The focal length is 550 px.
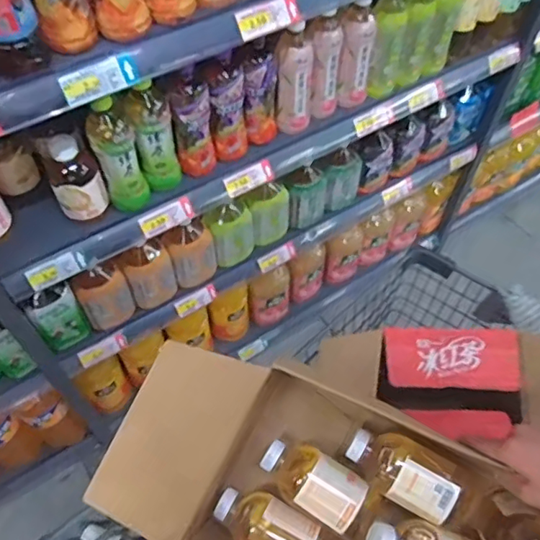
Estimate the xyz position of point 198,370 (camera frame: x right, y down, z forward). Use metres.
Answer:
(-0.079, 0.111, 0.603)

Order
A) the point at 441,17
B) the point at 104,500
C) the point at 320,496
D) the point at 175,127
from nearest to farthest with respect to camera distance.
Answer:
the point at 104,500, the point at 320,496, the point at 175,127, the point at 441,17

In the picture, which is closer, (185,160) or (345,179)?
(185,160)

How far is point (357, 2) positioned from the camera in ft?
2.913

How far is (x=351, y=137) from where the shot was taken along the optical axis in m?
1.077

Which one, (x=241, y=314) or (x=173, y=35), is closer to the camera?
(x=173, y=35)

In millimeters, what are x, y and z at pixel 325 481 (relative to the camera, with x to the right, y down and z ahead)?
(70, 263, 680)

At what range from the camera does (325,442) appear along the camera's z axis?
745mm

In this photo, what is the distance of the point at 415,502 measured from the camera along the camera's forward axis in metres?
0.653

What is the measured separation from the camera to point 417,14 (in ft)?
3.194

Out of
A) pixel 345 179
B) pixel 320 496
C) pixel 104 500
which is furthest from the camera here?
pixel 345 179

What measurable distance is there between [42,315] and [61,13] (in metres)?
0.545

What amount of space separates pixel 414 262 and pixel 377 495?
0.453 m

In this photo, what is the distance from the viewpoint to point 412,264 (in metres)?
1.013

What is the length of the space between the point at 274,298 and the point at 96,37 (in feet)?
2.982

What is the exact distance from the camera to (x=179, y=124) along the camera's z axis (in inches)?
34.32

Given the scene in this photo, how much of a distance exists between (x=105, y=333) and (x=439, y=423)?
679 millimetres

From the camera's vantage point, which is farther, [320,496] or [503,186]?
[503,186]

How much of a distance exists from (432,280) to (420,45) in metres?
0.444

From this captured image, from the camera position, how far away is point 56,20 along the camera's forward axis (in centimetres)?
63.4

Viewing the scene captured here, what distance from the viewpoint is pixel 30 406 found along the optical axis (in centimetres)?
114.5

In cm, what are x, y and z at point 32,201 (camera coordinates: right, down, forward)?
(-39.4, -11.3, 90.7)

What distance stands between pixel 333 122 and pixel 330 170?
13.7 cm
